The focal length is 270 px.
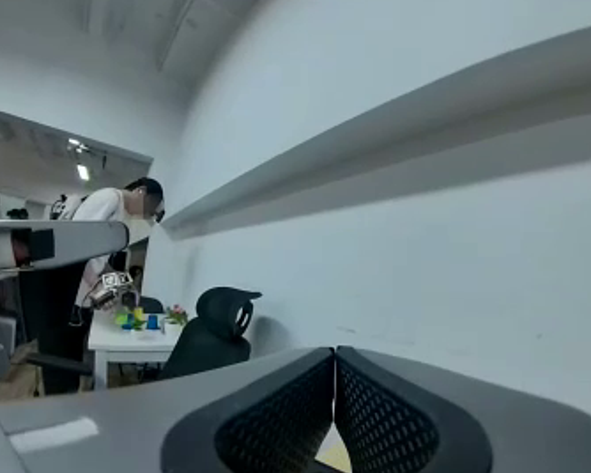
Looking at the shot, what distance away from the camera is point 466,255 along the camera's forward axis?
0.46 metres

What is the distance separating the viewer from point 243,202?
1.32 m

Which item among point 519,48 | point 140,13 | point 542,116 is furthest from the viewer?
point 140,13

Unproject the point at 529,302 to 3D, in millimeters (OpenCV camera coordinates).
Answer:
(403, 123, 355)

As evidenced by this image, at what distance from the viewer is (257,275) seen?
1105mm

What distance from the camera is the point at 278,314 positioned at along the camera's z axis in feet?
3.12

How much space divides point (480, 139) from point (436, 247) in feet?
0.83

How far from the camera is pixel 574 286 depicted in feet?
0.97

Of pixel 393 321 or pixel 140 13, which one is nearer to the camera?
pixel 393 321

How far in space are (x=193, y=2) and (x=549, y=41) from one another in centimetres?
236.9

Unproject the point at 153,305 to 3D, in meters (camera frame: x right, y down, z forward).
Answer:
(-1.202, 0.581, 2.150)

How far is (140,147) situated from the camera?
7.881ft

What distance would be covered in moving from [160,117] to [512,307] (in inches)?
121.05

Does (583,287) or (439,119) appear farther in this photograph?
(439,119)

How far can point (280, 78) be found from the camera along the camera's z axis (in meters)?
0.92

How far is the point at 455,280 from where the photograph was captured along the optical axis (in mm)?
476

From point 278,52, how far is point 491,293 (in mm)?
1147

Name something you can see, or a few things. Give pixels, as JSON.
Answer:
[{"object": "person", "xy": [103, 206]}]
